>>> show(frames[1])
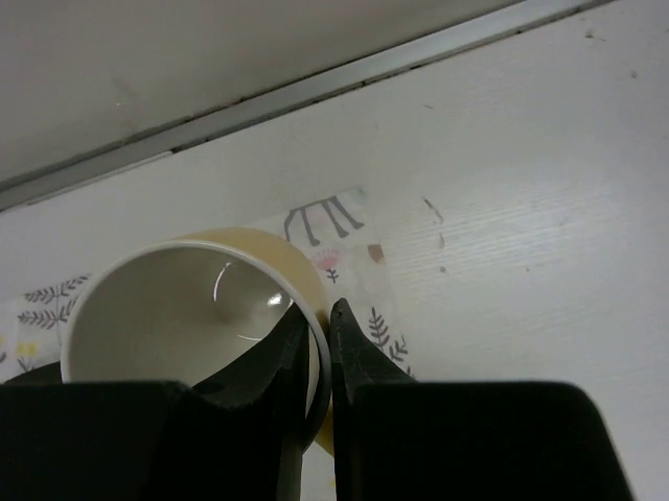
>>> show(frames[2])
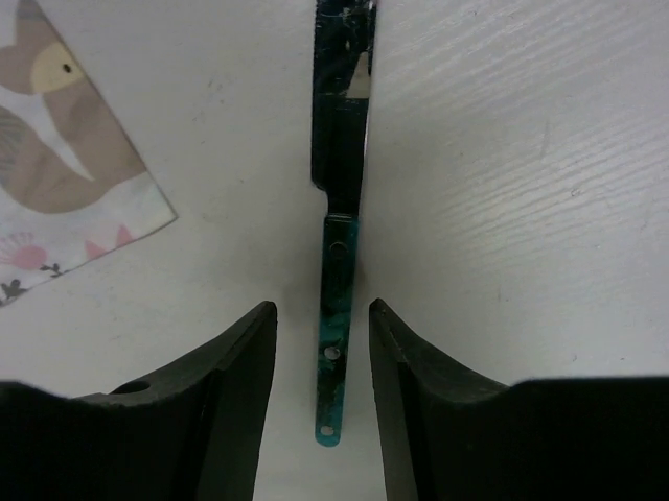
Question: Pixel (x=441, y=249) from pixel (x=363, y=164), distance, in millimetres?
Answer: 42 mm

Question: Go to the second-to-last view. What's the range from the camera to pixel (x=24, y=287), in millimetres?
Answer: 422 mm

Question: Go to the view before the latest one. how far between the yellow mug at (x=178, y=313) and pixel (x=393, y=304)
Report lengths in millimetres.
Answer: 191 mm

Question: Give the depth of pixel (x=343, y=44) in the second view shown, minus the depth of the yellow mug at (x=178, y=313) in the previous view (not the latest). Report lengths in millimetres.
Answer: -52 mm

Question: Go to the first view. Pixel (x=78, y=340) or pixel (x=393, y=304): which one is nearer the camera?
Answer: Pixel (x=78, y=340)

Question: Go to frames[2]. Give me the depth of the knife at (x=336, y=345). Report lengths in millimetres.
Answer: 166 mm

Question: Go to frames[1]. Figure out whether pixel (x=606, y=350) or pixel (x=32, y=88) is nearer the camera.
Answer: Pixel (x=606, y=350)

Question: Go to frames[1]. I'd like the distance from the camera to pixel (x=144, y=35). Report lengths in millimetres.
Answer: 308 mm

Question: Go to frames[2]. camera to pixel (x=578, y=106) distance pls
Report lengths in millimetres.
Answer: 121 mm

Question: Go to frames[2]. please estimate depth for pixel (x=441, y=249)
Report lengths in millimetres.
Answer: 147 mm

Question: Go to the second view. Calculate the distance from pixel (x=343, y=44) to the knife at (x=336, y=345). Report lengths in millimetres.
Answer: 108 mm

